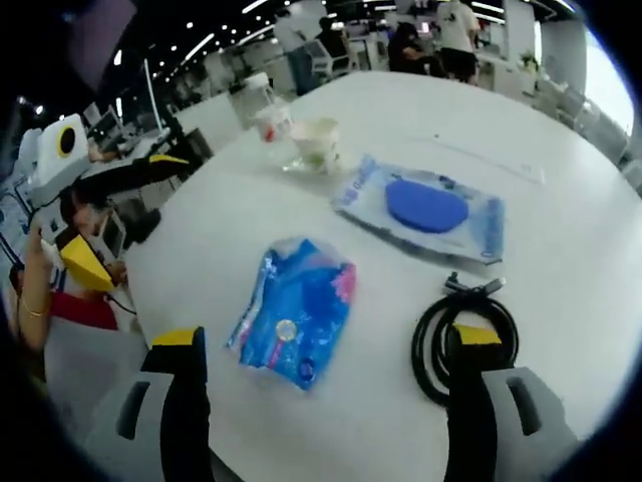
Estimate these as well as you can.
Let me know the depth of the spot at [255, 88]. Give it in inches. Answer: 9.6 in
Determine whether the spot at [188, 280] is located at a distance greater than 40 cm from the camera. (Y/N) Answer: N
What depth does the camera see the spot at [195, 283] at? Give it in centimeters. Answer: 25.7 cm
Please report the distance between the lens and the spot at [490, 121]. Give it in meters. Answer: 0.349 m
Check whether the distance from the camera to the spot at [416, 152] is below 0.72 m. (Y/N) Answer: Y
